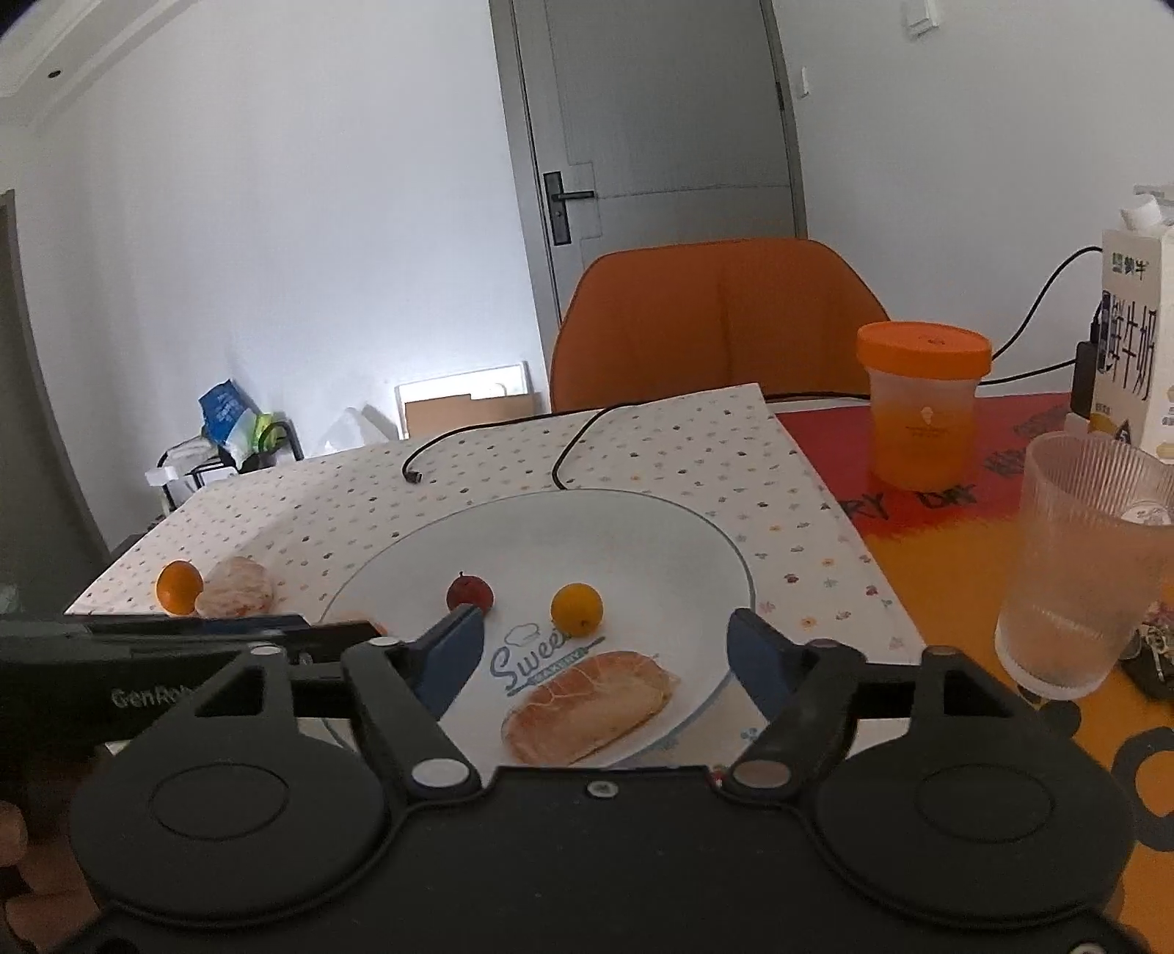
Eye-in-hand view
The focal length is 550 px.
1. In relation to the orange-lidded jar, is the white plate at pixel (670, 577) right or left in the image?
Left.
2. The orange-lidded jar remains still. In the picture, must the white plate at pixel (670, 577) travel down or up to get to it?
Up.
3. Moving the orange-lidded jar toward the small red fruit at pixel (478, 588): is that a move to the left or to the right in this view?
Left.
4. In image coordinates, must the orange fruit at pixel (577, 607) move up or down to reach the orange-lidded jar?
Up.
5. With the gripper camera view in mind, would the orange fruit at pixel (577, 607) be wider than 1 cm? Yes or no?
Yes.
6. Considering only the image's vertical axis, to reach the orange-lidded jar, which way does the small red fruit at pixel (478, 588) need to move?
Up.
